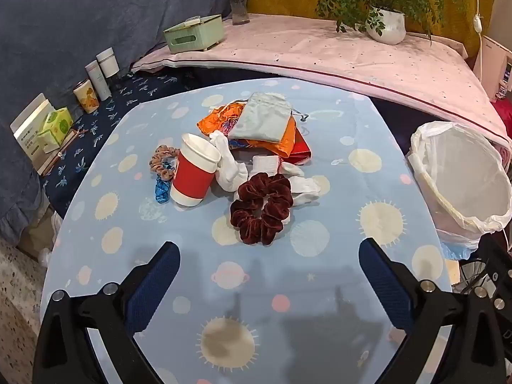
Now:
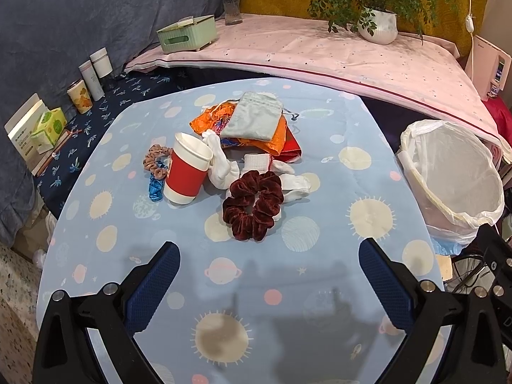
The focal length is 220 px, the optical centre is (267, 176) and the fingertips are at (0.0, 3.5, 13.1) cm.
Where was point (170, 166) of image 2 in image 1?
[177, 167]
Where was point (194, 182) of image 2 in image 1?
[201, 184]
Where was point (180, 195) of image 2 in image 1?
[187, 197]
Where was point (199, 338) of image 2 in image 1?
[204, 342]
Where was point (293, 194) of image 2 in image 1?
[302, 197]
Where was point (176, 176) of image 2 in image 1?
[183, 178]
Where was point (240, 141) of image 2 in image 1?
[249, 143]
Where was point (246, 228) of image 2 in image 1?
[254, 232]
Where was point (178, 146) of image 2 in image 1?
[185, 147]
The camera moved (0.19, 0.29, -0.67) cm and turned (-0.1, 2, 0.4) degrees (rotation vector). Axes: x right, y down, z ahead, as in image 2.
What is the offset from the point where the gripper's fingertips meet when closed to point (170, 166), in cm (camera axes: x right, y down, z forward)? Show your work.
Same point in image 1: (177, 167)
Lens distortion: small
Without the rotation = (177, 167) rotated by (0.1, -2, -0.4) degrees = (168, 167)
Shift in x = 168 - 170 = -2 px, too small to triangulate
Depth by eye ≈ 28.3 cm
Right of the camera ≈ -13.4 cm
Down from the camera ≈ -1.4 cm
From the fingertips = (right, down, depth) - fingertips = (-13.4, -1.4, 28.3) - (0.0, 3.5, 13.1) = (-13.4, -4.9, 15.2) cm
Between the fingers? no
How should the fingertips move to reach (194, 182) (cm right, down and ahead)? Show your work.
Same point in image 1: (201, 184)
Lens distortion: small
Without the rotation = (201, 184) rotated by (0.1, -2, -0.4) degrees = (193, 184)
Shift in y = 184 - 182 = 2 px, too small to triangulate
Depth by eye ≈ 27.9 cm
Right of the camera ≈ -9.7 cm
Down from the camera ≈ 0.7 cm
From the fingertips = (right, down, depth) - fingertips = (-9.7, 0.7, 27.9) - (0.0, 3.5, 13.1) = (-9.7, -2.8, 14.8) cm
Between the fingers? no
